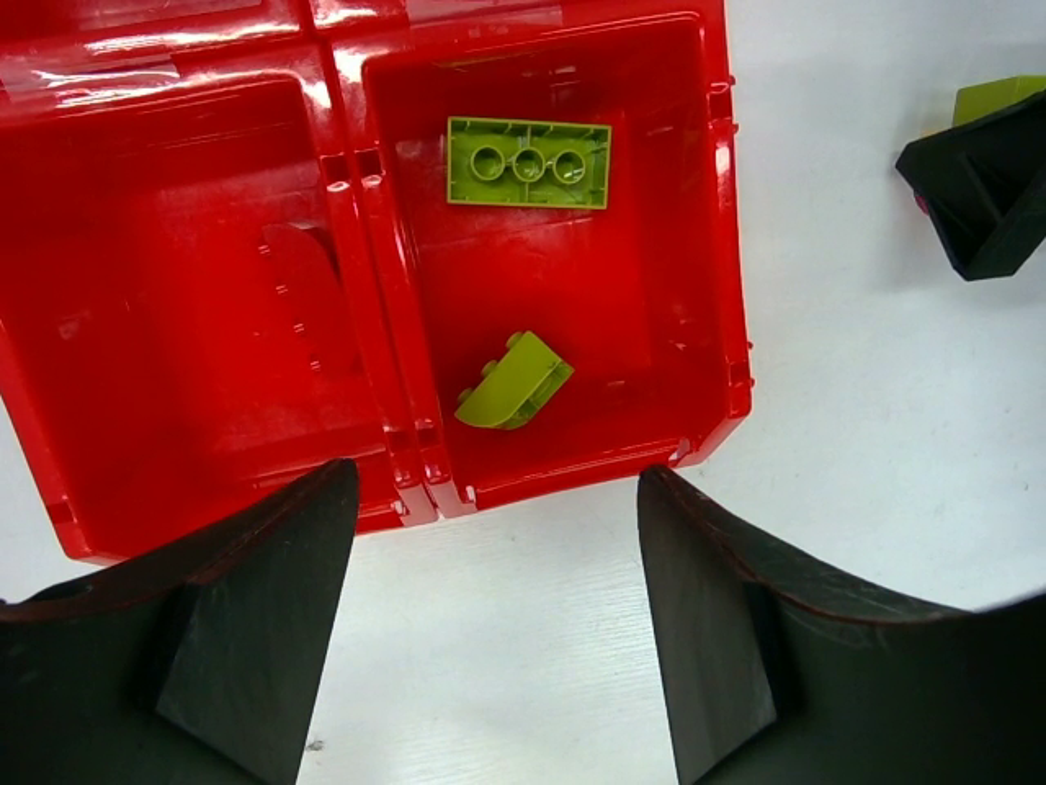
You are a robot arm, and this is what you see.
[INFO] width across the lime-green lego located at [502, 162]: 3.0 cm
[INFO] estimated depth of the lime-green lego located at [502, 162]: 24.2 cm
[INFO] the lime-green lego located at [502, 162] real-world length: 6.3 cm
